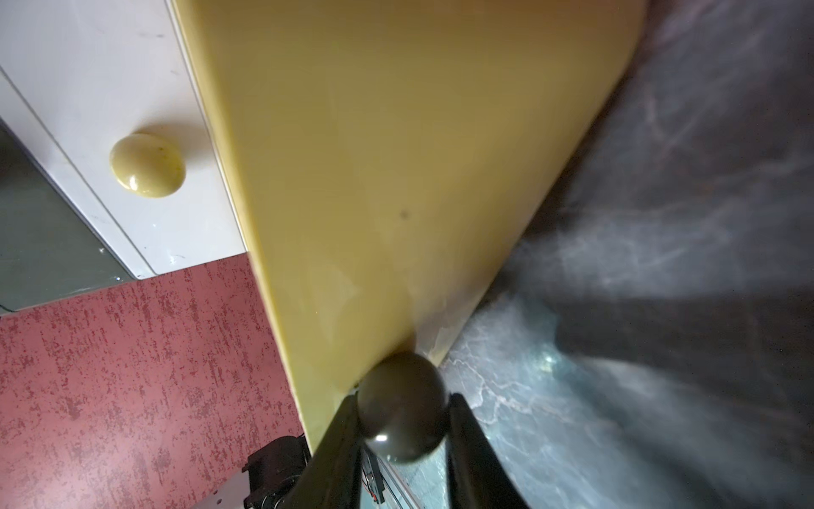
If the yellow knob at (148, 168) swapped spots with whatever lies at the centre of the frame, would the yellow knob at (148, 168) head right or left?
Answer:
Right
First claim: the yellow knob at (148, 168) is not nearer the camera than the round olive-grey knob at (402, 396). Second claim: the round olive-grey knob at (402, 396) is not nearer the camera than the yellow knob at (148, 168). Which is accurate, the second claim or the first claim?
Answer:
The first claim
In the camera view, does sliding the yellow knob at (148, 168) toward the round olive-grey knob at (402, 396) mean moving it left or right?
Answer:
Right
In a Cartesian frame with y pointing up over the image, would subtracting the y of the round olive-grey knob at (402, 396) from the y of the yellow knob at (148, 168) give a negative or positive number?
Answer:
Positive
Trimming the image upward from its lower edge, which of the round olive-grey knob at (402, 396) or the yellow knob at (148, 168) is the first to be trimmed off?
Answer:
The round olive-grey knob
